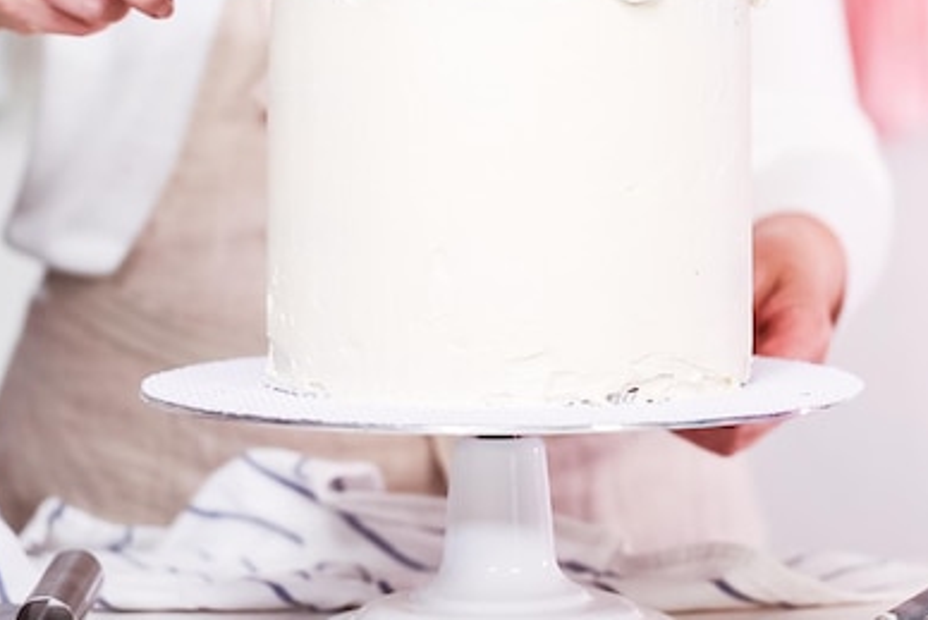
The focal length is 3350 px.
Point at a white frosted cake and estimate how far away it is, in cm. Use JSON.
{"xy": [508, 185], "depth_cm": 125.1}
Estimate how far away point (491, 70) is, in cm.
125.1
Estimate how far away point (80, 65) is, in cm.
193.9
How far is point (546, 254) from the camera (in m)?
1.25
